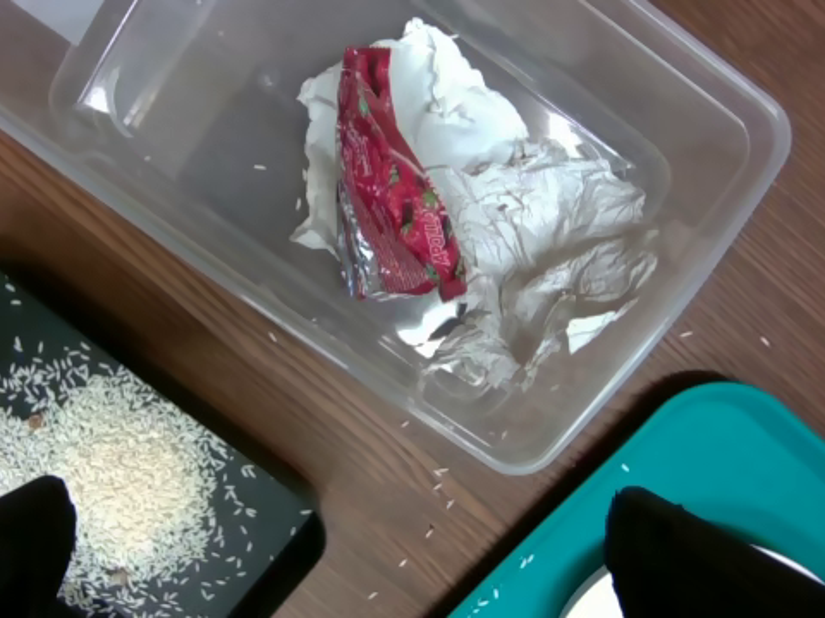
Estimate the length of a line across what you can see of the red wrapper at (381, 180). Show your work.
True size ≈ 12.1 cm
Edge pixels: (349, 49), (410, 293)
Size in the image = √((410 - 349)² + (293 - 49)²) = 252 px
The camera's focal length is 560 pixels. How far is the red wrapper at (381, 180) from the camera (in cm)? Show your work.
Distance = focal length × true size / size in the image = 560 × 12.1 / 252 = 26.9 cm
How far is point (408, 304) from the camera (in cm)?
32.4
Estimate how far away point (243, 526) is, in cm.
35.0
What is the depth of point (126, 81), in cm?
32.2
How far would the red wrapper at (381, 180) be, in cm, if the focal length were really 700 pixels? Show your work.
Distance = focal length × true size / size in the image = 700 × 12.1 / 252 = 33.6 cm
